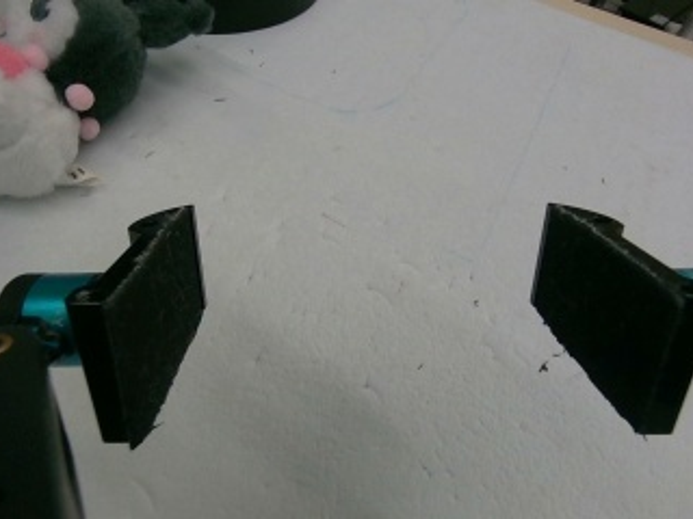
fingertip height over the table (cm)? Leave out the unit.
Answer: 5.7
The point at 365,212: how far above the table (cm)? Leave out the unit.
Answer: 0.0
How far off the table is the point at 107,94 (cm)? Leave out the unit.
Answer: 2.4
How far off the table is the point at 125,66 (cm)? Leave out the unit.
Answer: 3.1
